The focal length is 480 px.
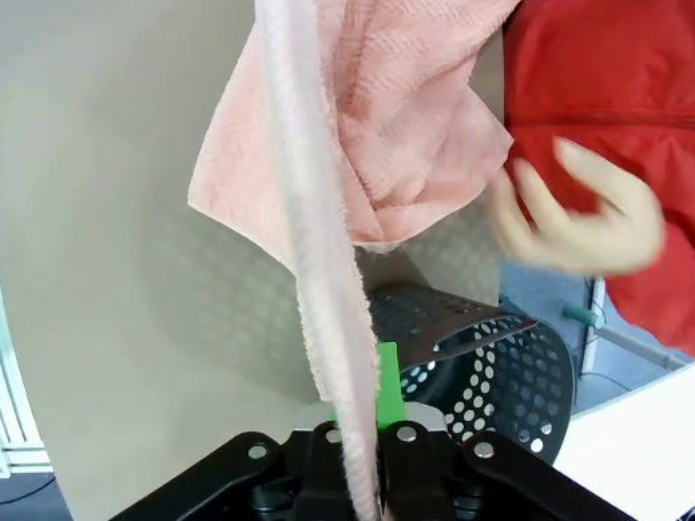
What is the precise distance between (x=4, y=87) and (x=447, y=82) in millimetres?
486

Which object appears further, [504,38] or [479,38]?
[504,38]

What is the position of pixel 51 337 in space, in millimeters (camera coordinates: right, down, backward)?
(-320, 84, -452)

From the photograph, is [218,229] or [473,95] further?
[473,95]

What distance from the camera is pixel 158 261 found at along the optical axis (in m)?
0.477

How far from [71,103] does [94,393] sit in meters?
0.314

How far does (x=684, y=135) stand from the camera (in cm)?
33.8

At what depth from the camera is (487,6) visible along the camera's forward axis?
0.474m

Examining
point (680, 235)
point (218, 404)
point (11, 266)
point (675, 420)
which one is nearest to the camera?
point (680, 235)

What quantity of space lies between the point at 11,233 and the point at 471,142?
531 millimetres

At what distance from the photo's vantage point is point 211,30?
17.38 inches

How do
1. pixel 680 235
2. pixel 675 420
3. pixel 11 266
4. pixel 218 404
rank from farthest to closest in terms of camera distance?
pixel 675 420 > pixel 218 404 > pixel 11 266 > pixel 680 235

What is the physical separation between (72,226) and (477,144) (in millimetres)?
469

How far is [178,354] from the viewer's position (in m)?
0.504

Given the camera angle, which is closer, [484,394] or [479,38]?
[479,38]

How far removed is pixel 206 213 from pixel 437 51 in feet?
0.974

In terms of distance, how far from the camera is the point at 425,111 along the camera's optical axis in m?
0.519

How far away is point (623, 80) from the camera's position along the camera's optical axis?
1.267ft

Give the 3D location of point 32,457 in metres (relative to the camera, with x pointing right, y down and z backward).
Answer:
(-0.490, 0.309, -0.599)

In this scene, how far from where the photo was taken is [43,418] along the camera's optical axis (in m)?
0.465

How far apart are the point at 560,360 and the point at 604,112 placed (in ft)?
0.818

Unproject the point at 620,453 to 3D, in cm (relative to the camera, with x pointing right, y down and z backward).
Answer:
(56.1, 40.0, -83.2)

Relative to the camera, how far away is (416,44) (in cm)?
48.2
